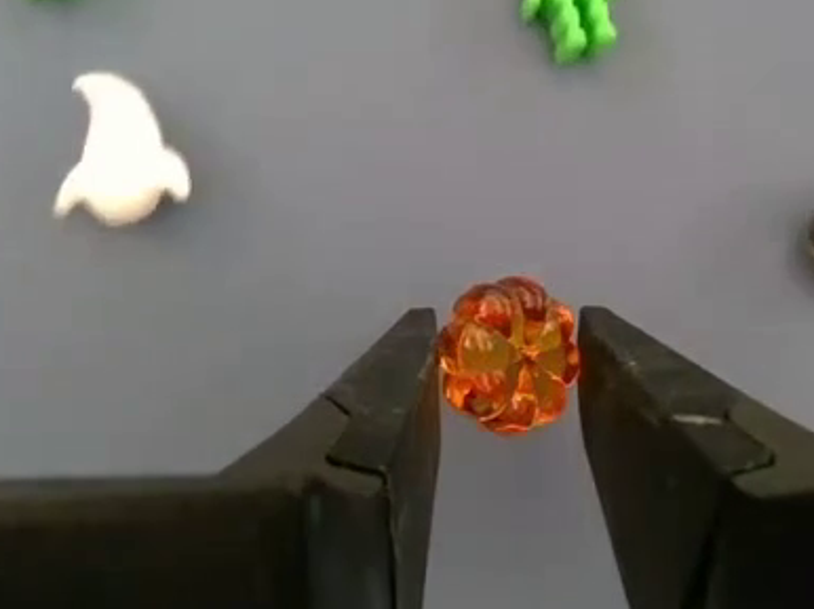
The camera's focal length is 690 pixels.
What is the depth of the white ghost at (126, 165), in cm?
12.9
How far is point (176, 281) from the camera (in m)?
0.128
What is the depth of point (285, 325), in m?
0.128
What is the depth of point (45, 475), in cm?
12.0
